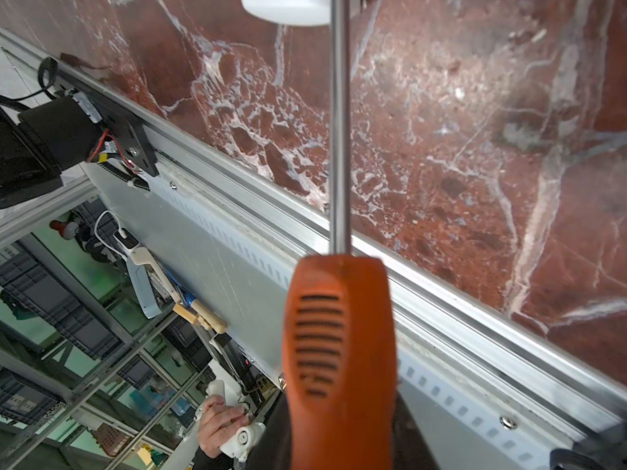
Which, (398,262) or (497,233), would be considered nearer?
(497,233)

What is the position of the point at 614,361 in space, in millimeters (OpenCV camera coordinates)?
(129, 51, 131)

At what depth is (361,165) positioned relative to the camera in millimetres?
163

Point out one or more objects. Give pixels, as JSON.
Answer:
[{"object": "screwdriver", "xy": [338, 365]}]

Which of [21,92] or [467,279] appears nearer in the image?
[467,279]

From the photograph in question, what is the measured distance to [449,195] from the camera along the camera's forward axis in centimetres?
13.7

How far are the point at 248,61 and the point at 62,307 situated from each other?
2463mm

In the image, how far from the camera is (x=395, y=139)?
140 millimetres

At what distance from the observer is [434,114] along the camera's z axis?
121 mm

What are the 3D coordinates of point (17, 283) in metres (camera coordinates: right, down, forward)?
(-1.550, 0.231, 1.848)

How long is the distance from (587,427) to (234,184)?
27.3 cm

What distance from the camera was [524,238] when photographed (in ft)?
0.412

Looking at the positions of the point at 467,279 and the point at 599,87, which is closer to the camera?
the point at 599,87

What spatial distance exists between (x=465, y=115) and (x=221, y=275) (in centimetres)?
40.1

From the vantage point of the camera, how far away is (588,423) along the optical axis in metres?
0.163

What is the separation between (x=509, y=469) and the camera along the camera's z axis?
0.243 metres

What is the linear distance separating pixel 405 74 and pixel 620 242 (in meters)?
0.094

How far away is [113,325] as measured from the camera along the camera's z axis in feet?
8.275
